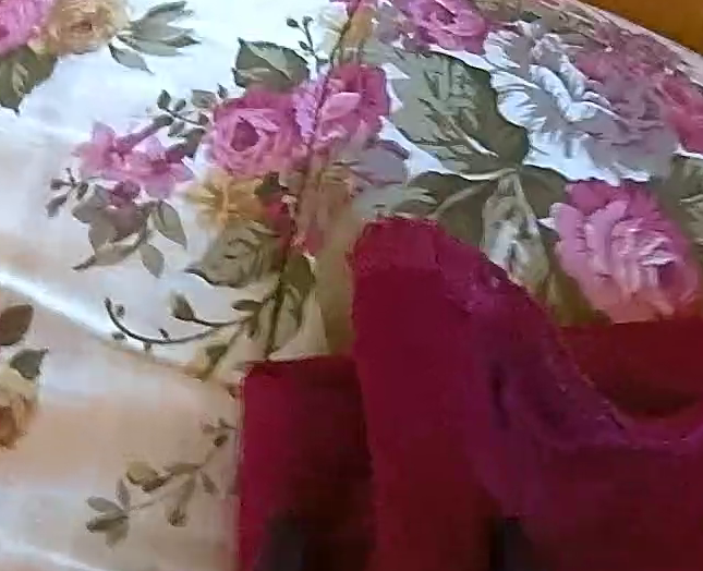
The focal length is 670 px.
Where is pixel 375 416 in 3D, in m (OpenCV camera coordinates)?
(0.004, 0.023, 0.115)

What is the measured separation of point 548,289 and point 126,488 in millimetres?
113

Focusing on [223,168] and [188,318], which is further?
[223,168]

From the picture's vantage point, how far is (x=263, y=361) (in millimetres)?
138

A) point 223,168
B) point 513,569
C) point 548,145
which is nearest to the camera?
point 513,569

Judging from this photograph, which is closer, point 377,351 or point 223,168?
point 377,351

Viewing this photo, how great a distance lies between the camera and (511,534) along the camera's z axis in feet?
0.327

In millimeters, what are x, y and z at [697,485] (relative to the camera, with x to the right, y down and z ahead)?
(74, 41, 125)

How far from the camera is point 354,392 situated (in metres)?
0.128

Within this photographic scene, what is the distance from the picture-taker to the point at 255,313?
14.8 centimetres

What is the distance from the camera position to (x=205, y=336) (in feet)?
0.467

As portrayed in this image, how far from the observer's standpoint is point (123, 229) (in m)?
0.152

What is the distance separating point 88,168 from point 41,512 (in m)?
0.086

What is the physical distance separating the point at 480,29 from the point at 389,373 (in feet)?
0.526

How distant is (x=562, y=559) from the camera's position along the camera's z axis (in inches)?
4.48

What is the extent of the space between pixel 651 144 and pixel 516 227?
79 mm

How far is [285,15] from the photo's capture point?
208 mm

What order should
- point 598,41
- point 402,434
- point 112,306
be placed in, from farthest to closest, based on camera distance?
point 598,41, point 112,306, point 402,434

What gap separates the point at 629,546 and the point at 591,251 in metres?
0.089

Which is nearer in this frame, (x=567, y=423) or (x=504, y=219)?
(x=567, y=423)

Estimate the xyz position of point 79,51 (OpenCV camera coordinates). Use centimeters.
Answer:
(-8.2, -7.2, 18.1)

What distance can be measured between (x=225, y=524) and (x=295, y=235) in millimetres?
71

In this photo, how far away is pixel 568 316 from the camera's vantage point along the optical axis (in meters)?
0.166
